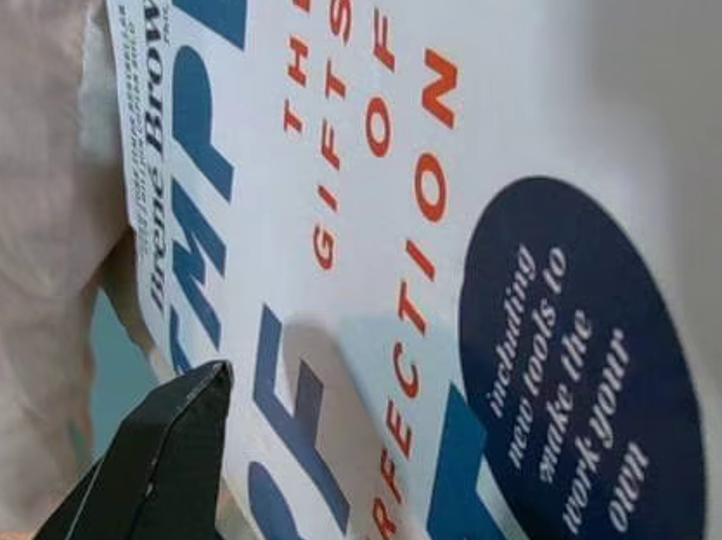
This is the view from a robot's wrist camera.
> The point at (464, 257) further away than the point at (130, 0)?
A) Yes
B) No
B
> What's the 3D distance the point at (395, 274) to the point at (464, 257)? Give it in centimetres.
1.6 cm
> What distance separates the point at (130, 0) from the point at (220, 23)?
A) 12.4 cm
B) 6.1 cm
B
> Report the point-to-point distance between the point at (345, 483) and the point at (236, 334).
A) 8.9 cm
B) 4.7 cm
B
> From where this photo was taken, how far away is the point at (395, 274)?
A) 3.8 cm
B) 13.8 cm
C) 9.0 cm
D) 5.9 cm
C
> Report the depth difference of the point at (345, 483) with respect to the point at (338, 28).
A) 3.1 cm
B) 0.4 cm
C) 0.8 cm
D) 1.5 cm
A
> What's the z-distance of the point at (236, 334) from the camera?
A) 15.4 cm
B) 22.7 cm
A
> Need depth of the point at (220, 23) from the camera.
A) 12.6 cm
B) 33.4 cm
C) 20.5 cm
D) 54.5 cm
A
